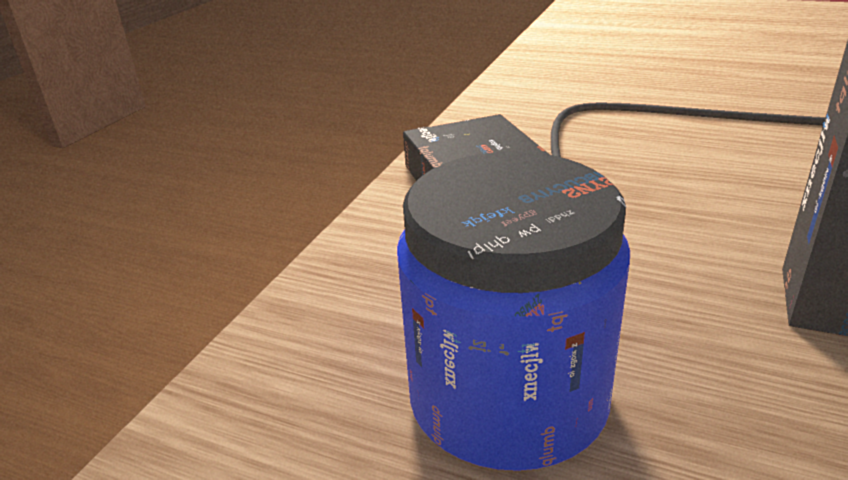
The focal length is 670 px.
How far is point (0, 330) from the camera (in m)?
1.675
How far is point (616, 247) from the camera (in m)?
0.218
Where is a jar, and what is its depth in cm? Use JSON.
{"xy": [512, 305], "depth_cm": 20.9}
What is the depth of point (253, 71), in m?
3.364
